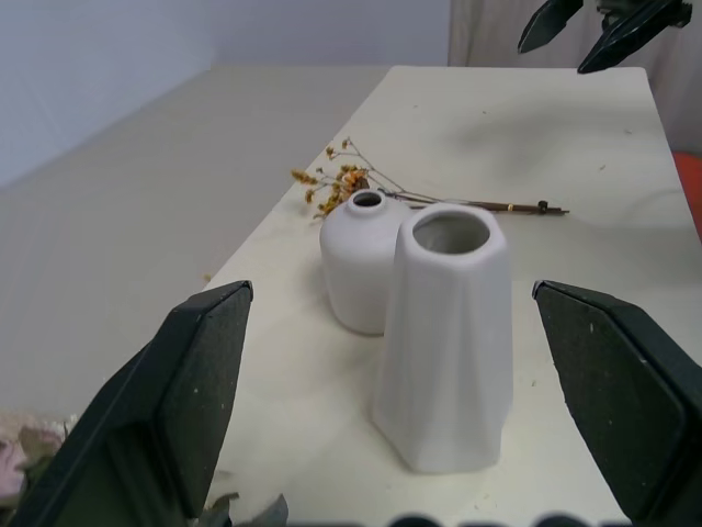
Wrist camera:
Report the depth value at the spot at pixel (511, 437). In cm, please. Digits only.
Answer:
24.9
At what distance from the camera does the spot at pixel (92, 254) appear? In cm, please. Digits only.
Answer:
42.8
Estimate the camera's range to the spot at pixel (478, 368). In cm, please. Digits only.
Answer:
18.8
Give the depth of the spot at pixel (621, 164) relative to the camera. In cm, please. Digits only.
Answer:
45.9
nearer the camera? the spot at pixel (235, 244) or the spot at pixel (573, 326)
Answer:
spot at pixel (573, 326)
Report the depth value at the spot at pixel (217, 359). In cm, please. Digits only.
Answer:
8.0
